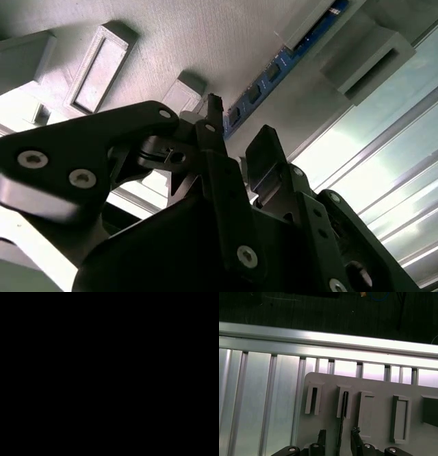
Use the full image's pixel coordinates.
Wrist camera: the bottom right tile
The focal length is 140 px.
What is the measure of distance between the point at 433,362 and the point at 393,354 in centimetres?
5.9

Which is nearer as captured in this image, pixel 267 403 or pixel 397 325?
pixel 267 403

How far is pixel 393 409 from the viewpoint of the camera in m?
0.176

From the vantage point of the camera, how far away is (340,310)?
0.999 m

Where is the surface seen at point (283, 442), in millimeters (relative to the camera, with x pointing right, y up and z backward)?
(-58, -87, -177)

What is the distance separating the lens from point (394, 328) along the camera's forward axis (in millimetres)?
1012

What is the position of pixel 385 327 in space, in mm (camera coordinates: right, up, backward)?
(433, 361, -1009)

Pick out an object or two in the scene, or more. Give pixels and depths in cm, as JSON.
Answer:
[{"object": "ribbed aluminium desk", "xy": [260, 405], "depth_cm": 17.8}]

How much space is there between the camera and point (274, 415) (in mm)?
178

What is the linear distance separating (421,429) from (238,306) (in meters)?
1.256

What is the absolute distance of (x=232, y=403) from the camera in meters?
0.177

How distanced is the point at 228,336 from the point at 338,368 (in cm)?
15.6

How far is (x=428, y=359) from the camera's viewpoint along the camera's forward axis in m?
0.193

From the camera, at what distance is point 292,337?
184 millimetres

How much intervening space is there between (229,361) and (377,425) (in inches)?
8.44

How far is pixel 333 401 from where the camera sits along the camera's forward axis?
0.578 feet

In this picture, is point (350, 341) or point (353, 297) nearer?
point (350, 341)
